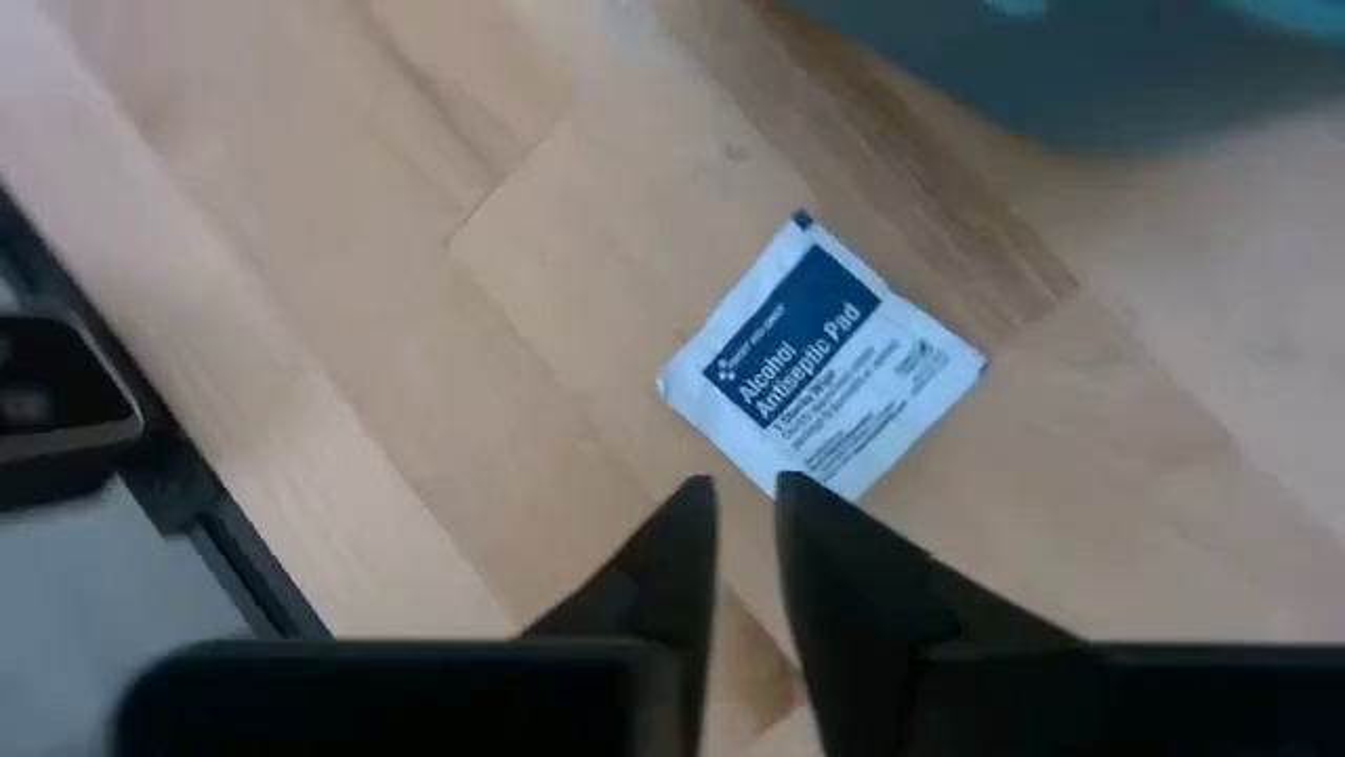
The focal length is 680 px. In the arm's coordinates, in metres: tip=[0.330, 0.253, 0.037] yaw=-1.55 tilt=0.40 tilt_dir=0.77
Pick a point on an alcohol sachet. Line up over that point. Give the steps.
Alcohol sachet: pixel (822, 360)
Where the gripper would land: (769, 463)
Offset right in the picture ≈ 0.010 m
Offset up in the picture ≈ 0.021 m
Picture right, in the arm's axes = (cos(yaw), sin(yaw)) = (cos(-1.55), sin(-1.55)) = (0.021, -1.000)
Picture up, in the arm's axes = (-sin(yaw), cos(yaw)) = (1.000, 0.021)
Move = offset right × picture right + offset up × picture up = 0.010 × (0.021, -1.000) + 0.021 × (1.000, 0.021) = (0.021, -0.010) m
Goal = tip + move = (0.330, 0.253) + (0.021, -0.010) = (0.351, 0.243) m
Length of the move = √(0.021² + (-0.010)²) = 0.023 m
Lined up to begin with (within 0.02 m)? 0.023 ≥ 0.02, so no
